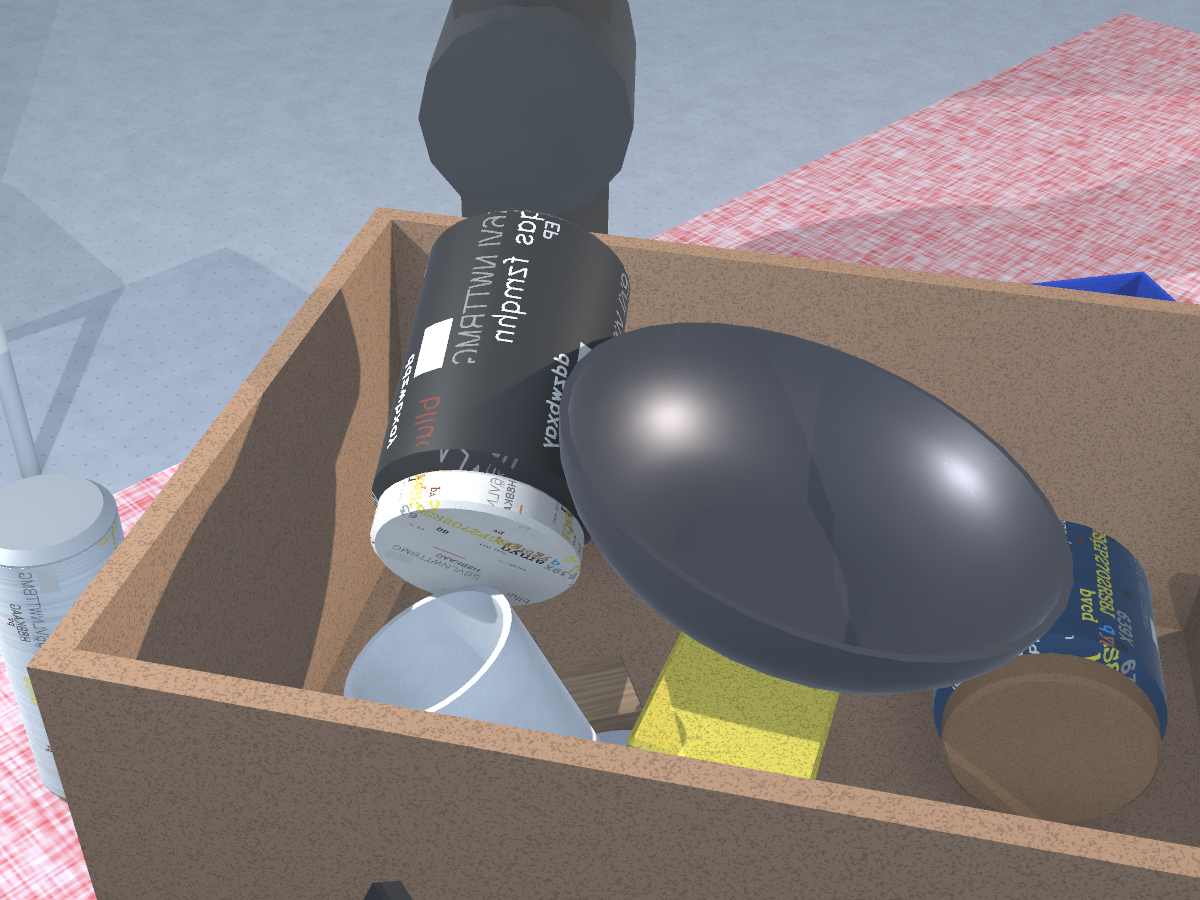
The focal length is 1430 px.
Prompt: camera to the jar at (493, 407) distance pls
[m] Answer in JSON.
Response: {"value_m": 0.488}

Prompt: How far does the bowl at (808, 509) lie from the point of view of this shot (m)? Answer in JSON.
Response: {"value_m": 0.543}

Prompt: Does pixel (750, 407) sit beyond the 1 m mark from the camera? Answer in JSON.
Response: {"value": false}

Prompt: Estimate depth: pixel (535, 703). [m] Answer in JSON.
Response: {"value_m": 0.490}

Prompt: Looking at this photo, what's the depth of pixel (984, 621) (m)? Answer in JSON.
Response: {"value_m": 0.488}

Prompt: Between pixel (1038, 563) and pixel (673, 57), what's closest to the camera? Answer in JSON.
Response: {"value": "pixel (1038, 563)"}

